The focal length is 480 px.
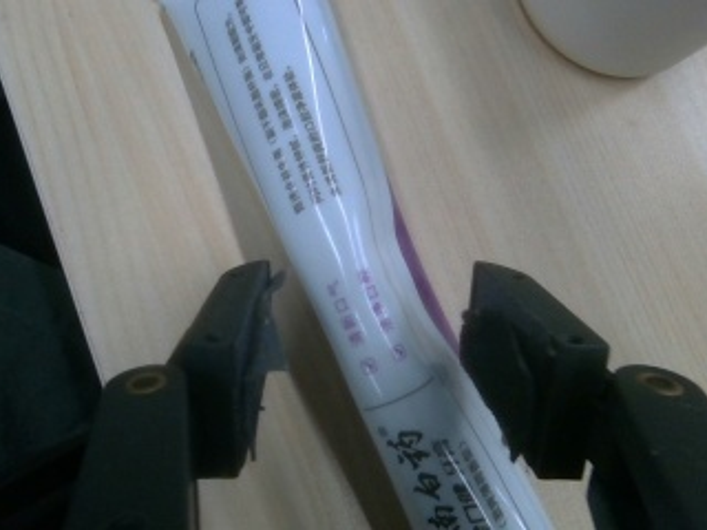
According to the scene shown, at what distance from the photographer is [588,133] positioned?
0.511 ft

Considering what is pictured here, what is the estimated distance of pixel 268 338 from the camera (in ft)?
0.291

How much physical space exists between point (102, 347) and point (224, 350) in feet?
0.209

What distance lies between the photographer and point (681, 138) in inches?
6.47

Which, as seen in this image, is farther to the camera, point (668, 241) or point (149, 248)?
point (668, 241)

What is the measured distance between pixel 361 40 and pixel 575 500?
0.138 metres

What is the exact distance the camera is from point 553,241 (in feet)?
0.482

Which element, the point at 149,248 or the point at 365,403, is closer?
the point at 365,403

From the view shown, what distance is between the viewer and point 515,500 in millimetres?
99

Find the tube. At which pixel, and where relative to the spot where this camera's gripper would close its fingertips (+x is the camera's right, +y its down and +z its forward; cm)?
[323,199], offset (-0.9, -2.0, -1.5)

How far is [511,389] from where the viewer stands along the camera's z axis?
3.13 inches

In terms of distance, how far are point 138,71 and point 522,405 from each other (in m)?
0.122

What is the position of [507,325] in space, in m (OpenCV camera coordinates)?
(0.026, 0.010, 0.083)

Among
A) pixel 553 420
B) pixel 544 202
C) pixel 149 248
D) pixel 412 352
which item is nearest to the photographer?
pixel 553 420

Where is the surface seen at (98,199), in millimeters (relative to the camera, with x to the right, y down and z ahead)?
(-65, -16, 118)

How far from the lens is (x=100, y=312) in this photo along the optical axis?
0.374 ft

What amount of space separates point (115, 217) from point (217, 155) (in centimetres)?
3.1

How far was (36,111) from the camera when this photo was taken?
117 millimetres
